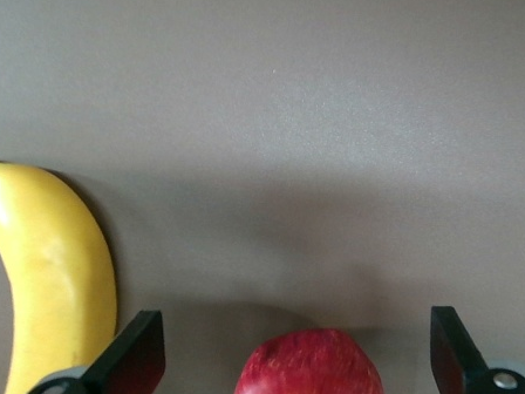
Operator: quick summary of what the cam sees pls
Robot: A yellow banana on the left and a red, apple-like fruit at the bottom between two dark gripper fingers, on a plain grey surface.
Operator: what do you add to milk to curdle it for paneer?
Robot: lemon juice or vinegar
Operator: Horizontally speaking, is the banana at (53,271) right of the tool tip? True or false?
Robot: false
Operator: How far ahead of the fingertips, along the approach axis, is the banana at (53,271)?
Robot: 41 millimeters
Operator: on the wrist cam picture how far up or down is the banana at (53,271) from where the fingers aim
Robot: 2 millimeters up
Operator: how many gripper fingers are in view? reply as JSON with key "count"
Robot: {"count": 2}
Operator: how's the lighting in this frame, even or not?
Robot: It's uneven, with a brighter patch on the upper right and soft shadows lower down.
